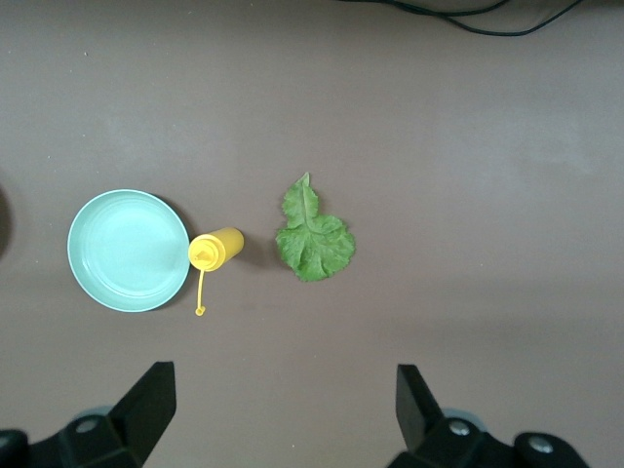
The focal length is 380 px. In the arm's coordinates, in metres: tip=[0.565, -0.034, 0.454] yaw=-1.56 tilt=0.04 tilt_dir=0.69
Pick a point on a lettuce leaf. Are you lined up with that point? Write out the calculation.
Lettuce leaf: pixel (315, 243)
Where the gripper would land: (312, 249)
Offset right in the picture ~ 0.005 m
Offset up in the picture ~ 0.010 m
Picture right, in the arm's axes = (cos(yaw), sin(yaw)) = (cos(-1.56), sin(-1.56)) = (0.011, -1.000)
Picture up, in the arm's axes = (-sin(yaw), cos(yaw)) = (1.000, 0.011)
Move = offset right * picture right + offset up * picture up = 0.005 * (0.011, -1.000) + 0.010 * (1.000, 0.011) = (0.010, -0.005) m
Goal = tip + move = (0.565, -0.034) + (0.010, -0.005) = (0.575, -0.039) m
Length of the move = sqrt(0.010**2 + (-0.005)**2) = 0.011 m
Lined up (within 0.02 m)? 0.011 < 0.02, so yes
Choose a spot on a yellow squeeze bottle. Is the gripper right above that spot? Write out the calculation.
Yellow squeeze bottle: pixel (211, 249)
Where the gripper would land: (312, 249)
Offset right in the picture ~ -0.122 m
Offset up in the picture ~ 0.018 m
Picture right, in the arm's axes = (cos(yaw), sin(yaw)) = (cos(-1.56), sin(-1.56)) = (0.011, -1.000)
Picture up, in the arm's axes = (-sin(yaw), cos(yaw)) = (1.000, 0.011)
Move = offset right * picture right + offset up * picture up = -0.122 * (0.011, -1.000) + 0.018 * (1.000, 0.011) = (0.017, 0.122) m
Goal = tip + move = (0.565, -0.034) + (0.017, 0.122) = (0.582, 0.088) m
Length of the move = sqrt(0.017**2 + 0.122**2) = 0.123 m
Lined up (within 0.02 m)? 0.123 >= 0.02, so no
